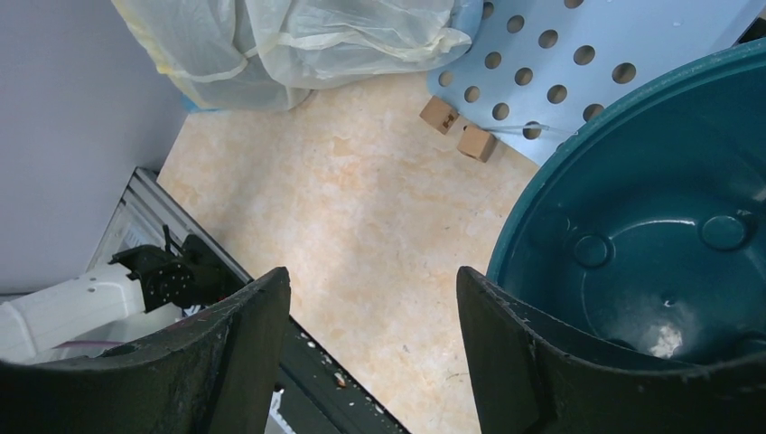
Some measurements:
How far is the trash bag at column 246, row 53 displaced sideways from the gripper fingers?
Answer: 15.6 cm to the left, roughly.
How far is the trash bag at column 246, row 53 from me, looking through this camera?
Answer: It's roughly 45.6 cm from the lens.
